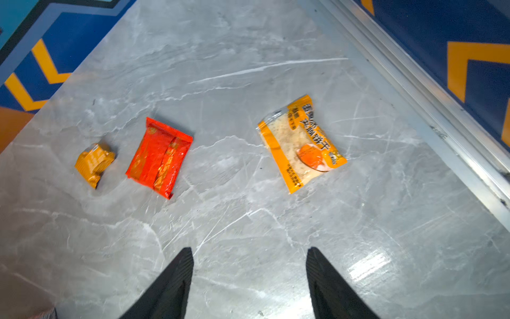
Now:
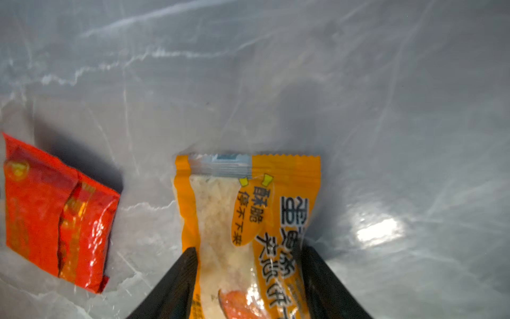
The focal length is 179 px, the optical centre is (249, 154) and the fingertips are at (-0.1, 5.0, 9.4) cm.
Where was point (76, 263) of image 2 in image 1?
[164, 178]
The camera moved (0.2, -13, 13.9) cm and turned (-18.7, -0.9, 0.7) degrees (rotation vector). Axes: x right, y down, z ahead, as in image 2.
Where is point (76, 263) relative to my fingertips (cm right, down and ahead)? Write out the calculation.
Match in image 1: (164, 178)
Lens distortion: small
With the camera's turn undone = (164, 178) rotated by (18.7, 0.9, -0.7) degrees = (167, 120)
Parallax in y = 120 - 263 = -143 px
Pixels from centre = 120 - 154 = -34 px
Depth = (focal length · move down - pixels from centre · move ahead) / parallax = (179 · (-13) - (-34) · 13.9) / (-143) = (-2327 - (-472.6)) / (-143) = -1854.4 / (-143) = 13.0 cm
Right of the camera ≈ -12.5 cm
Down from the camera ≈ 7.4 cm
Offset = (right, down, depth) - fingertips = (-12.5, 7.4, 13.0) - (-0.1, 5.0, 9.4) = (-12.4, 2.4, 3.6) cm
If I closed now, would that point be between the fingertips? no
